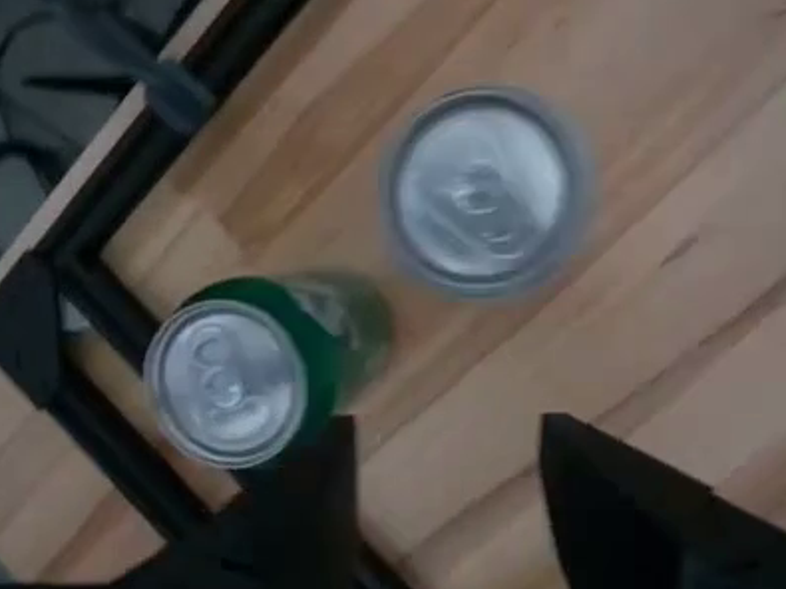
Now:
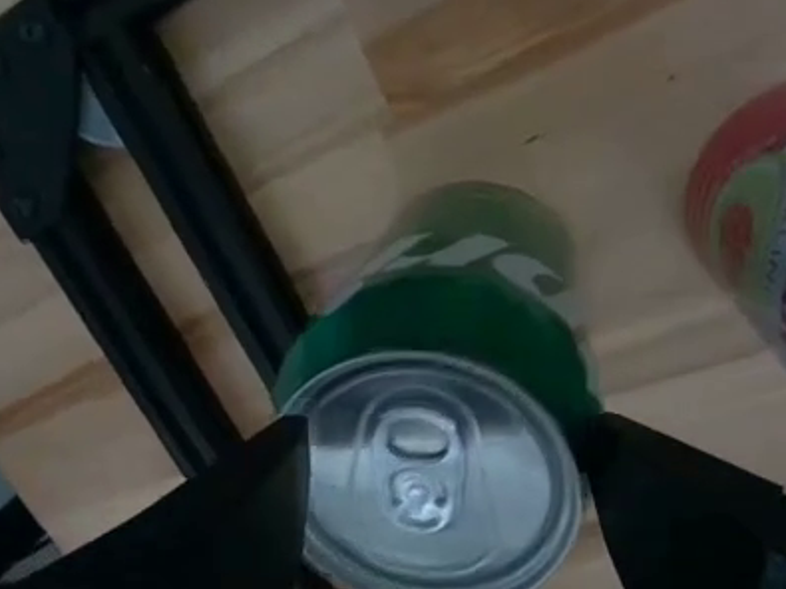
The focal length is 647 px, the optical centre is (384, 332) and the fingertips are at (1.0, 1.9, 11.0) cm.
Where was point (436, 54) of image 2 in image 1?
[260, 210]
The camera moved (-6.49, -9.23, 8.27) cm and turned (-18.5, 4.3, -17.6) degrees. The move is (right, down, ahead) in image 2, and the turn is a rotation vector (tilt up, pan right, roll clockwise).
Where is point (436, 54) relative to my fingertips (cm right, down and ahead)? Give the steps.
In image 1: (260, 210)
Lens distortion: small
Corrected for the turn = (260, 210) rotated by (18.5, -4.3, 17.6) degrees = (274, -77)
Shift in x = 274 - 436 = -162 px
Pixels from centre = 274 - 384 = -110 px
Depth = (focal length * move right - pixels from centre * move ahead) / shift = (647 * (-6.49) - (-110) * 8.27) / (-162) = (-4199.03 - (-909.7)) / (-162) = -3289.33 / (-162) = 20.3 cm
Right of the camera = (x - centre x) * depth / focal length = (436 - 384) * 20.3 / 647 = 1.6 cm
Down from the camera = (y - centre y) * depth / focal length = (54 - 332) * 20.3 / 647 = -8.7 cm
Offset = (right, down, depth) - fingertips = (1.6, -8.7, 20.3) - (1.0, 1.9, 11.0) = (0.6, -10.6, 9.3) cm
Would closing now pinch that exact spot? no
